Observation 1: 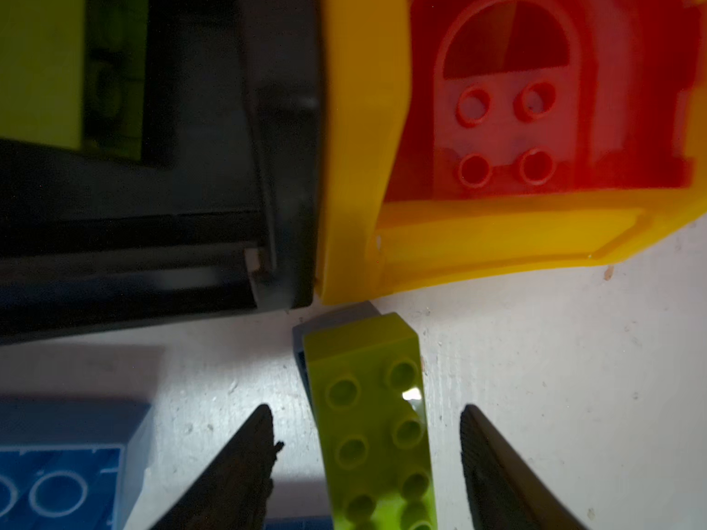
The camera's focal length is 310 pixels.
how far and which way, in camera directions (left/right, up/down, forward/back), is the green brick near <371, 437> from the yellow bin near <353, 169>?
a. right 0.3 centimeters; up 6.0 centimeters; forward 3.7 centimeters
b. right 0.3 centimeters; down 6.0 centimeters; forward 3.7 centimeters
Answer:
b.
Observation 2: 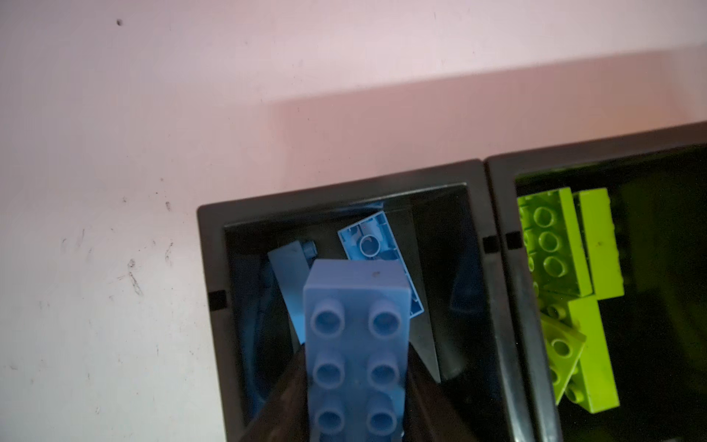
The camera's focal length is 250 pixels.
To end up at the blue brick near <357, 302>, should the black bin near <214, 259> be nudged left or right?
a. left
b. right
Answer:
b.
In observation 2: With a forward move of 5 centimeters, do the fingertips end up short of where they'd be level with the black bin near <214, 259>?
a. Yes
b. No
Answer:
b.
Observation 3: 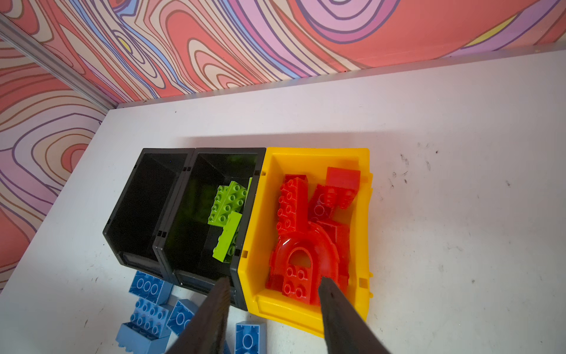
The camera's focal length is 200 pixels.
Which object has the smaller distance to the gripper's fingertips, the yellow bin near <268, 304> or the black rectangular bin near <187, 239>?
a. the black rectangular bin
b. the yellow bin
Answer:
b.
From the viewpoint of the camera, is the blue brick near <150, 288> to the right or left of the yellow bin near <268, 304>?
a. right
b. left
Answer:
b.
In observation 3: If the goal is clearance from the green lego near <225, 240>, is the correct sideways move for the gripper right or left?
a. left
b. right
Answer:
b.
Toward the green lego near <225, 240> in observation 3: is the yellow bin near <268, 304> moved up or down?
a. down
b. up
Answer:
b.
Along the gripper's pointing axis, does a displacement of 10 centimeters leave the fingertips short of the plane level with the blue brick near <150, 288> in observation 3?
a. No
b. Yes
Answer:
b.
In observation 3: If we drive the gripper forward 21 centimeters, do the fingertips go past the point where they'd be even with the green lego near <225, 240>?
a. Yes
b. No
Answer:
a.
